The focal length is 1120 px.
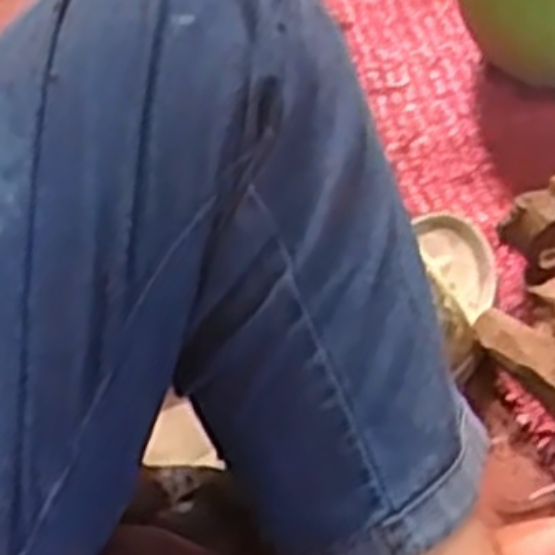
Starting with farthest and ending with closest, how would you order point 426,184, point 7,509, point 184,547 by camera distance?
1. point 426,184
2. point 184,547
3. point 7,509

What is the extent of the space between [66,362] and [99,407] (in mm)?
21

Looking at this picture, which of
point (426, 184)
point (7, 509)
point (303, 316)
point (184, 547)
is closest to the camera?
point (7, 509)

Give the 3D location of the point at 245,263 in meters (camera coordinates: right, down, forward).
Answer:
(-0.012, -0.005, 0.435)

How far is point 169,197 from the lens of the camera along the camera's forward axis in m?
0.43

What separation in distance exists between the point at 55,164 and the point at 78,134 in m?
0.01

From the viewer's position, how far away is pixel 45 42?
0.43m

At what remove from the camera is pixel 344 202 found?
1.450ft

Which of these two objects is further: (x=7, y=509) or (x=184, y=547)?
(x=184, y=547)

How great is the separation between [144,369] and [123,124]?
0.09m

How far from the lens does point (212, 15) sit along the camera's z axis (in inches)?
17.25

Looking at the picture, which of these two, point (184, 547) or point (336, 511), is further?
point (184, 547)

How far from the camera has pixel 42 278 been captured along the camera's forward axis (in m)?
0.41

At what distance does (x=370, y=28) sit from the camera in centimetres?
75.4

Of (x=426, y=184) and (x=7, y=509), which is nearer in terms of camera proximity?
(x=7, y=509)

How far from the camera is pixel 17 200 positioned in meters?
0.41

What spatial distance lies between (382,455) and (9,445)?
13.7 cm

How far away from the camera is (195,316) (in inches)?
17.49

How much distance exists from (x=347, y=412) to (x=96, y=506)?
9.9 centimetres

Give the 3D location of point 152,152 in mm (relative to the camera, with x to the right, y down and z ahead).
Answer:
(-47, -47, 428)

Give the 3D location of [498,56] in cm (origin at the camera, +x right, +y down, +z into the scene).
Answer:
(13.7, -13.7, 68.9)

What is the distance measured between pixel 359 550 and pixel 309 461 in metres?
0.04

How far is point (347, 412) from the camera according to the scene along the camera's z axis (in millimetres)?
426
